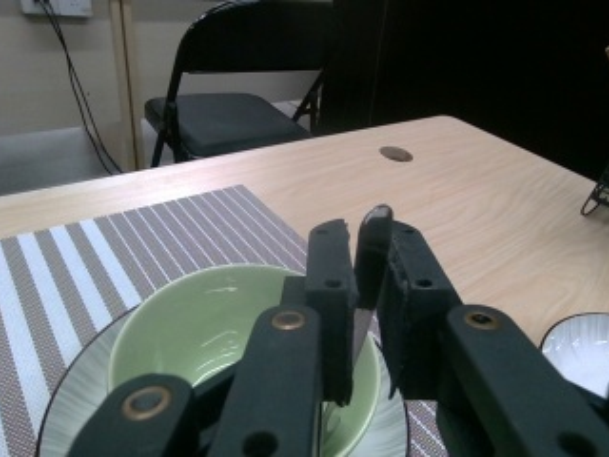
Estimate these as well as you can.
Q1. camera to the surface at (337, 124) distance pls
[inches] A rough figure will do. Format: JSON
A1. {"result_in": 68}

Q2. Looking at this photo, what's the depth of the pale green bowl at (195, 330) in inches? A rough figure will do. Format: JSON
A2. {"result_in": 9}

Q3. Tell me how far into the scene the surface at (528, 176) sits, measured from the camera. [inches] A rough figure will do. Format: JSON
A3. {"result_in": 23}

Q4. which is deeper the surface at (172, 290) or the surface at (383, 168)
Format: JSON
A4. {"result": "surface at (383, 168)"}

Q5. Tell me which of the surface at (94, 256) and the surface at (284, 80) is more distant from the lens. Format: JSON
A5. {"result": "surface at (284, 80)"}

